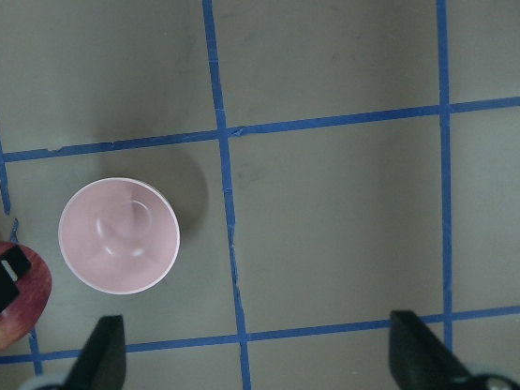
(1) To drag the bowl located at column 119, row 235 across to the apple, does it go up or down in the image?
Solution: down
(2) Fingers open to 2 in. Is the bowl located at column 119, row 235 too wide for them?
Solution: yep
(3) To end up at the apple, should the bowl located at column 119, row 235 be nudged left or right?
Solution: left
